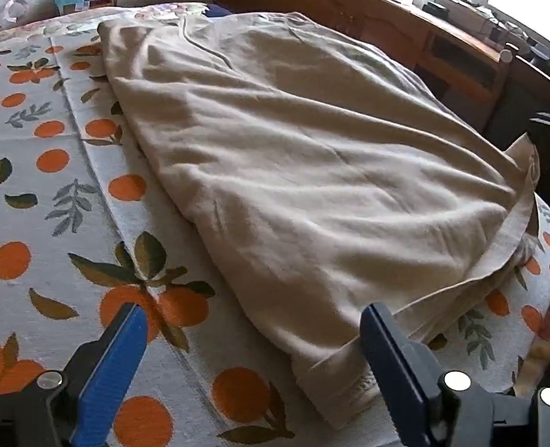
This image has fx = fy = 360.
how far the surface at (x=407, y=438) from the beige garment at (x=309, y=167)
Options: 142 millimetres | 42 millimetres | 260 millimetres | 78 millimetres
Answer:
142 millimetres
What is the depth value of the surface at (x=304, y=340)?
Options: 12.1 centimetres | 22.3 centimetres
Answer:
12.1 centimetres
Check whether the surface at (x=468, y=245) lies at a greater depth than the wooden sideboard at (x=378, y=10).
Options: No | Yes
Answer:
No
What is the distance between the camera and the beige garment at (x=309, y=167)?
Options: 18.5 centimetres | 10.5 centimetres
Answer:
18.5 centimetres
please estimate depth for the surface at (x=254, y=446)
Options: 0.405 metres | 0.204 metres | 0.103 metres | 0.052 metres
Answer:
0.103 metres
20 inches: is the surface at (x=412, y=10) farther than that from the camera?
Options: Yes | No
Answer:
Yes
